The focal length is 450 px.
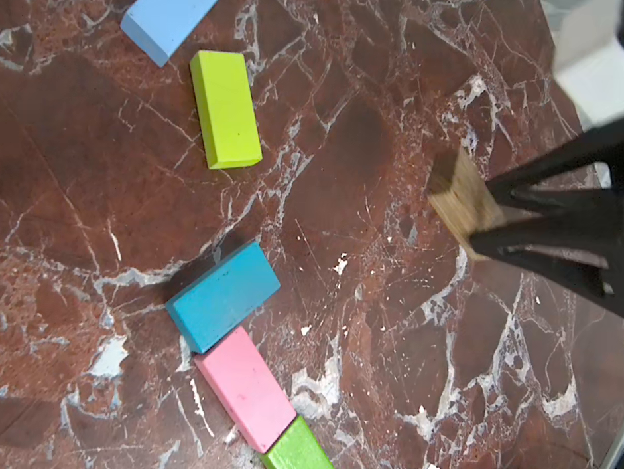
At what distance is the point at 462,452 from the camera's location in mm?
356

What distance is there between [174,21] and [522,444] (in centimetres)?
41.3

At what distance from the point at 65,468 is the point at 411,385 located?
0.230 metres

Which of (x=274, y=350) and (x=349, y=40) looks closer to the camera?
(x=274, y=350)

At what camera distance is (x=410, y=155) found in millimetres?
367

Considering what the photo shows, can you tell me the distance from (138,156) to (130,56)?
0.053m

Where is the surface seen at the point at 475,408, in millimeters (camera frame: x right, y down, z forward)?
(130, 132, 373)

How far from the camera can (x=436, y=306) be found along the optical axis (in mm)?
362

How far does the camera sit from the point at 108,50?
23.2 centimetres

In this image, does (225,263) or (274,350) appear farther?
(274,350)

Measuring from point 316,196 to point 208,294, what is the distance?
107 millimetres

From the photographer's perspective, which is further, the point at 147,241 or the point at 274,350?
the point at 274,350

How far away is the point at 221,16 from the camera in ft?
0.913

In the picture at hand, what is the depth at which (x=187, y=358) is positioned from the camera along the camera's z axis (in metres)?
0.235

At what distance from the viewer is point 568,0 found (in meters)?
0.598

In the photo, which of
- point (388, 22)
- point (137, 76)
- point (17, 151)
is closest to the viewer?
point (17, 151)

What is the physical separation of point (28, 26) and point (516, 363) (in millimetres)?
431

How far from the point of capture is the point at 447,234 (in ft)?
1.251

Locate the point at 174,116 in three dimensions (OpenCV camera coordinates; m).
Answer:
(-0.080, -0.063, 0.250)

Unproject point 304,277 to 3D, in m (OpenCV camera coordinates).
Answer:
(-0.006, 0.026, 0.288)

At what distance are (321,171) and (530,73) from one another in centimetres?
31.7

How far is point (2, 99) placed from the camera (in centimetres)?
19.8

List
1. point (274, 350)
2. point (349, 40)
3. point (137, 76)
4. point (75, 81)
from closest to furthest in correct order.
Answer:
point (75, 81) < point (137, 76) < point (274, 350) < point (349, 40)
